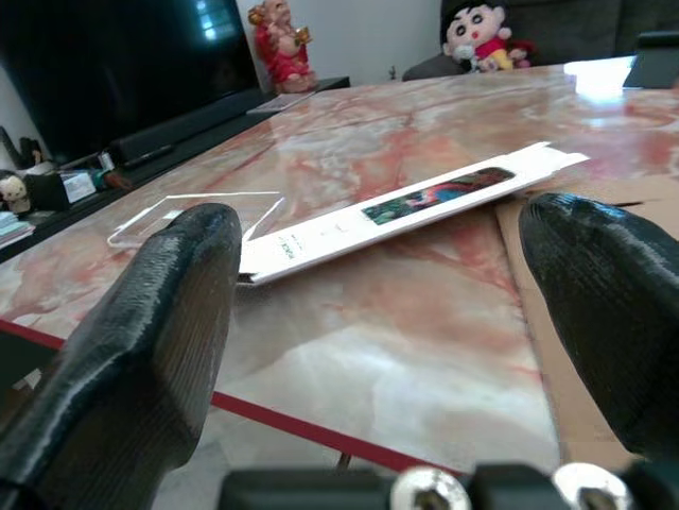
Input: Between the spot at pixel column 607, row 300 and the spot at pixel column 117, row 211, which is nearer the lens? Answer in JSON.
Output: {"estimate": "spot at pixel column 607, row 300"}
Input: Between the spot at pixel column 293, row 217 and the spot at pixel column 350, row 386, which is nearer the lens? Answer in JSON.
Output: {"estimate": "spot at pixel column 350, row 386"}
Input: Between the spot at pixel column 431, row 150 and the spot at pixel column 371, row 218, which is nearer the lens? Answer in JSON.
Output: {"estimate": "spot at pixel column 371, row 218"}
